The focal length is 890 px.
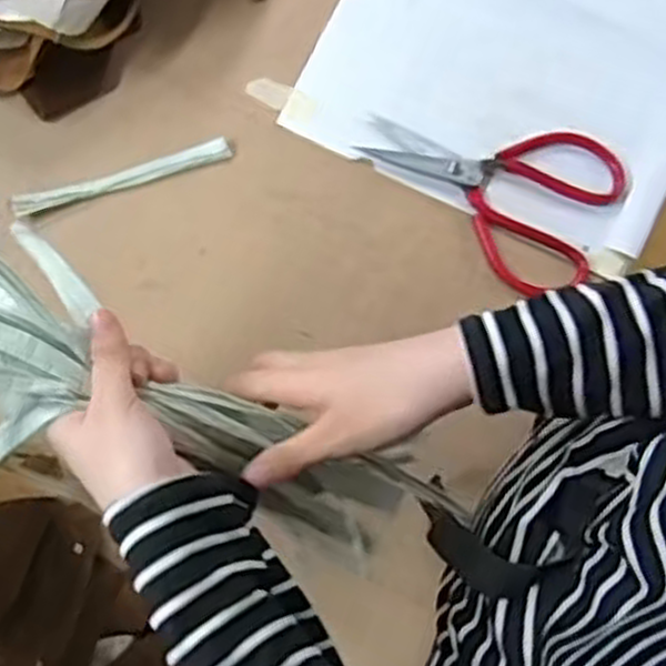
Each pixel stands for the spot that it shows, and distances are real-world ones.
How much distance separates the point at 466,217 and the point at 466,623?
34.8 centimetres

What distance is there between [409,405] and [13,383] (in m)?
0.195

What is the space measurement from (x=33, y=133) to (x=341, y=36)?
273mm

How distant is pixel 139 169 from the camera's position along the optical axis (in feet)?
2.327

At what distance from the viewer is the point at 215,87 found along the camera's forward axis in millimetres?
731

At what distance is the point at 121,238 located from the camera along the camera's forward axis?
0.696 m

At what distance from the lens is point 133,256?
698 mm

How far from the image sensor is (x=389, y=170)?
0.735 meters

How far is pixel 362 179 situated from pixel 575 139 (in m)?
0.174

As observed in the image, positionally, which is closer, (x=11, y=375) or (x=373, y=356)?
(x=11, y=375)

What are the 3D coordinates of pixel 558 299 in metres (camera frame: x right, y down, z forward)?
(0.109, -0.018, 0.453)

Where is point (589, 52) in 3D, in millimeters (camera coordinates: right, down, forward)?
(209, -234, 761)

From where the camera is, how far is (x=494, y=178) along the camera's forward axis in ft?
2.408

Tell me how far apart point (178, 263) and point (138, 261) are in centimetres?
3.2

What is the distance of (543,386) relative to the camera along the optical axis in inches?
17.64

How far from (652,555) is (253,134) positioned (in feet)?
1.557

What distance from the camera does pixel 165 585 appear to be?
1.315 feet

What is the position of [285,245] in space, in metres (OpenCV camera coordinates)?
(-0.041, -0.072, 0.717)

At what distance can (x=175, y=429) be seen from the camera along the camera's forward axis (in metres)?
0.461
